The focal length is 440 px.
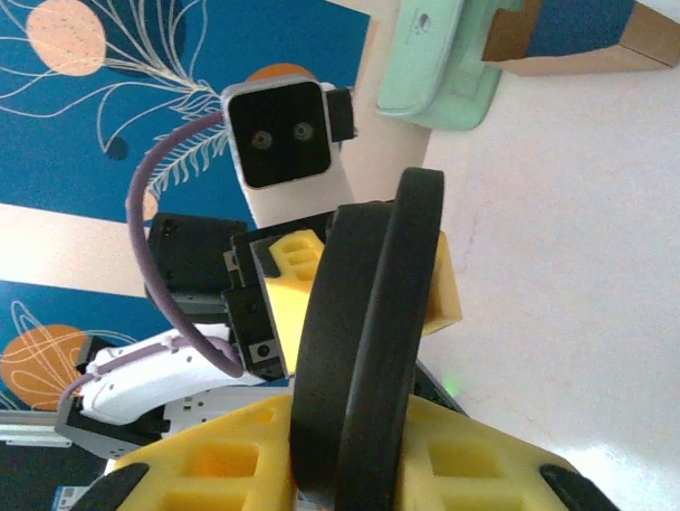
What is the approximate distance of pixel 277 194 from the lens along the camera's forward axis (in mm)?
201

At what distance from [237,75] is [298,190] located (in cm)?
57.0

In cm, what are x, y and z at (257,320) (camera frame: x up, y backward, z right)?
(-3.0, -20.2, -3.8)

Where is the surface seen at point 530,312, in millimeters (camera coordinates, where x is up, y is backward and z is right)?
(-59, -452, 197)

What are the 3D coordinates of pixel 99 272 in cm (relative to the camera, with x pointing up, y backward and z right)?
(-2.7, -71.4, -39.4)

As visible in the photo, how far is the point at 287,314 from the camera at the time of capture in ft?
0.467

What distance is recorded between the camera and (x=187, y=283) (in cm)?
25.9

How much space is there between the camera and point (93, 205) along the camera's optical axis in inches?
26.97

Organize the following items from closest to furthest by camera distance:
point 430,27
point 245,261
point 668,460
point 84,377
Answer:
1. point 245,261
2. point 668,460
3. point 84,377
4. point 430,27

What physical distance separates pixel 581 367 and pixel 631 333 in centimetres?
5.7

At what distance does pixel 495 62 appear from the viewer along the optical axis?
1.599ft

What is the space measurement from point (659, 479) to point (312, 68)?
678 mm

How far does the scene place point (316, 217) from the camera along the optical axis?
20.1 centimetres

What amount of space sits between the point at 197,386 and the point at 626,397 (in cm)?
35.0

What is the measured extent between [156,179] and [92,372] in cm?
38.2

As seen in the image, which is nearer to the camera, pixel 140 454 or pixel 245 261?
pixel 140 454

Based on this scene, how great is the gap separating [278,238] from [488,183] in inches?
17.64

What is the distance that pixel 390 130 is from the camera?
78.0 centimetres

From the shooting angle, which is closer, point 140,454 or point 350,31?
point 140,454

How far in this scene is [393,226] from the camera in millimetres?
75

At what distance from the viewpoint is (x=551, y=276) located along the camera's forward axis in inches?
17.13

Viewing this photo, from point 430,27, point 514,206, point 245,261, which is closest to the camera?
point 245,261

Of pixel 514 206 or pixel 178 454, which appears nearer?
pixel 178 454
